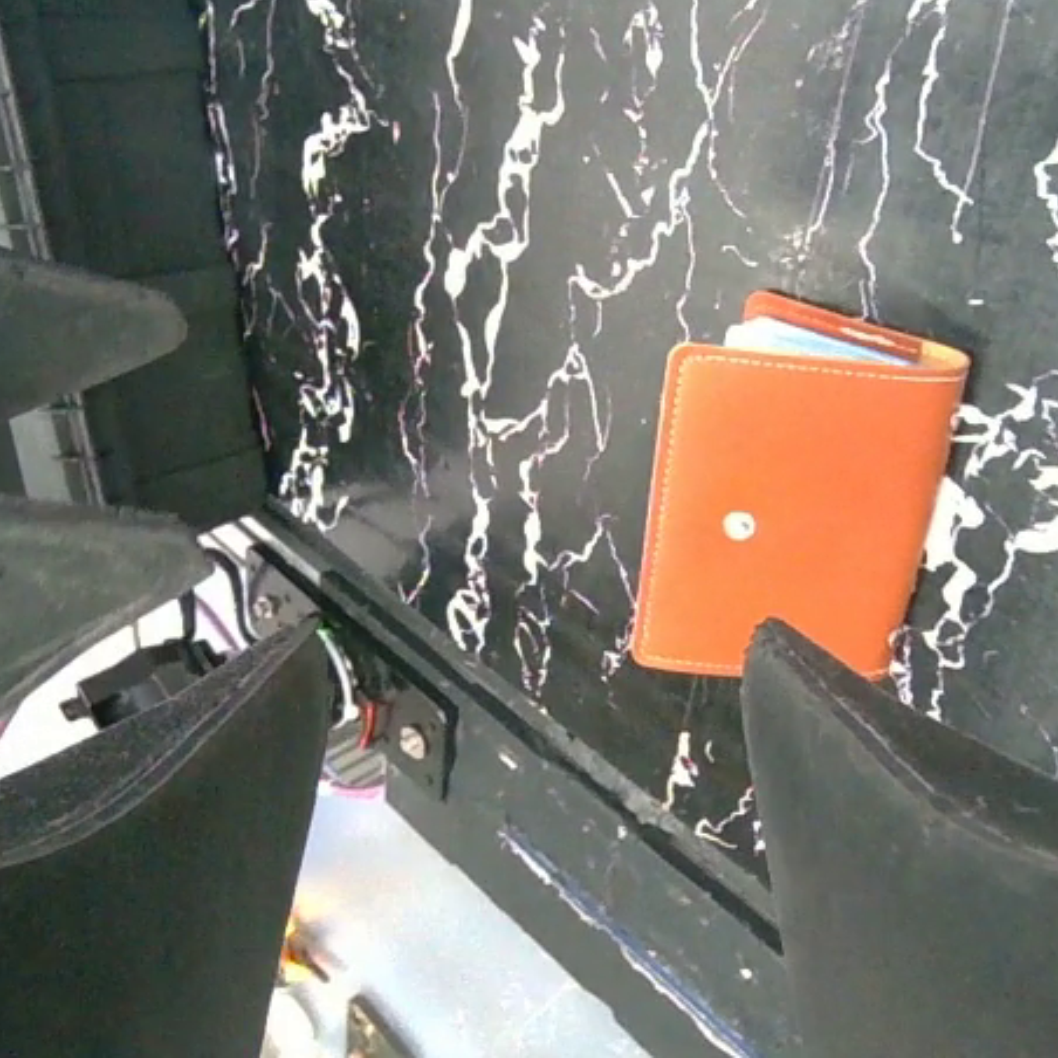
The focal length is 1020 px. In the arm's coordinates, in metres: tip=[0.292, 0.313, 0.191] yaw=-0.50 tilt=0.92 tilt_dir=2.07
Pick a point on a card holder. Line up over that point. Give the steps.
Card holder: at (801, 450)
Where the gripper would land: (1047, 385)
Gap right in the image ≈ -0.046 m
Gap up in the image ≈ -0.020 m
Image right, in the arm's axes = (cos(yaw), sin(yaw)) = (cos(-0.50), sin(-0.50)) = (0.878, -0.479)
Image up, in the arm's axes = (-sin(yaw), cos(yaw)) = (0.479, 0.878)
Move = gap right * image right + gap up * image up = -0.046 * (0.878, -0.479) + (-0.020) * (0.479, 0.878) = (-0.050, 0.004) m
Target = tip + move = (0.292, 0.313) + (-0.050, 0.004) = (0.242, 0.317) m
Length of the move = sqrt((-0.050)^2 + 0.004^2) = 0.050 m
Lined up to begin with (within 0.02 m)? 0.050 >= 0.02, so no
